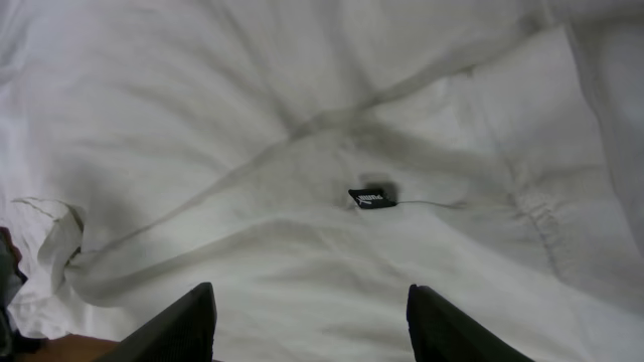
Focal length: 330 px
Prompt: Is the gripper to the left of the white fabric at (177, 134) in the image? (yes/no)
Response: No

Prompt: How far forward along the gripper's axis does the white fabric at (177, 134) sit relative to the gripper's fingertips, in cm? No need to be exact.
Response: 13 cm

